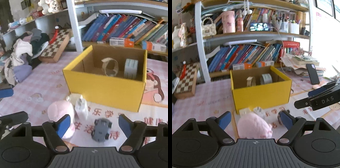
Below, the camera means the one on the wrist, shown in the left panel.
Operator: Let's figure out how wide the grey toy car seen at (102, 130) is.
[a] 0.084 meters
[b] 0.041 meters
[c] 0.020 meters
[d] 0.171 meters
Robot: [b] 0.041 meters
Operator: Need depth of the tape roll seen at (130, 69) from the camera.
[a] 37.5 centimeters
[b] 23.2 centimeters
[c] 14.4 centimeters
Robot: [a] 37.5 centimeters
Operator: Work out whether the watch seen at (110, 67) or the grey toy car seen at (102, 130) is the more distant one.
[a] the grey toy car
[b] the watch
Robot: [b] the watch
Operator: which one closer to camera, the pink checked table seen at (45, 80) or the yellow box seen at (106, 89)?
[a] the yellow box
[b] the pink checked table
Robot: [a] the yellow box
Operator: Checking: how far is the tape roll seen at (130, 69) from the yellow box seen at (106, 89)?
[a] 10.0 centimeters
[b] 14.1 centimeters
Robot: [b] 14.1 centimeters
